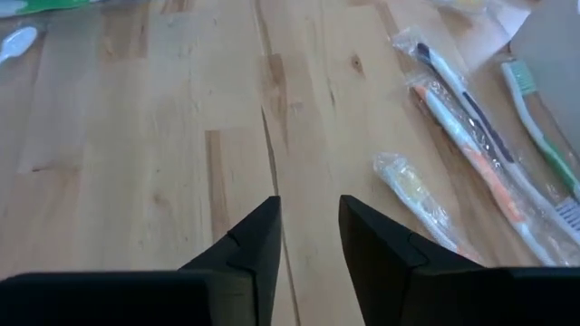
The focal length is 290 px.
Query: I need to know which is nearer the camera, the point at (524, 236) or the point at (65, 98).
Result: point at (524, 236)
Query: Which has more distance from the camera: the point at (399, 258) or the point at (526, 177)?
Result: point at (526, 177)
Query: Report the depth value at the point at (205, 167). (Unit: millimetres) Digits only.
Result: 205
Query: What is the depth value of the point at (134, 242)? (Unit: millimetres) Digits only.
Result: 184
Query: Need depth of the point at (152, 176) from the camera. (Unit: millimetres) Digits only.
Result: 202
